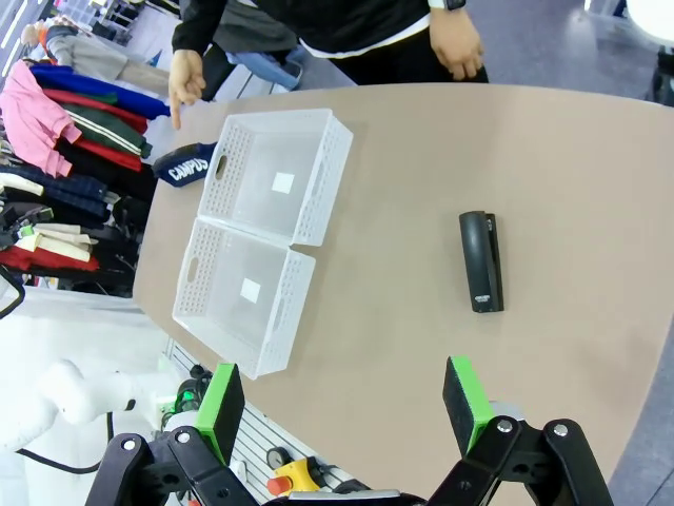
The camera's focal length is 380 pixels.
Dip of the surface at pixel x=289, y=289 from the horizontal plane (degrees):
81
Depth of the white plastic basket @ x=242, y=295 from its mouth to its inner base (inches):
2.8
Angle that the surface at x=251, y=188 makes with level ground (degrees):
1
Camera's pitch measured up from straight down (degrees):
39
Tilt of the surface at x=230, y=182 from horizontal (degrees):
77
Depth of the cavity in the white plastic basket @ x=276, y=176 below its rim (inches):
2.8
